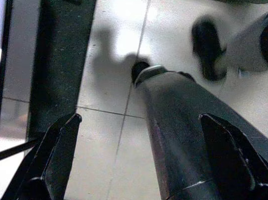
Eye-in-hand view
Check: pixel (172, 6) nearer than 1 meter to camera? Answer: yes
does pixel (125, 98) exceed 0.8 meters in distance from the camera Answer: no
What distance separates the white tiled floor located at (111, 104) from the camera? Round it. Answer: 0.63 meters
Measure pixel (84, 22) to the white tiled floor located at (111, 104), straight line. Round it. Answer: 0.26 meters
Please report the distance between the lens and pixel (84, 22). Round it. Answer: 0.57 meters
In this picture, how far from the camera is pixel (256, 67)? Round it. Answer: 0.34 meters
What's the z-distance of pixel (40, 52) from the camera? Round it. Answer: 0.58 meters
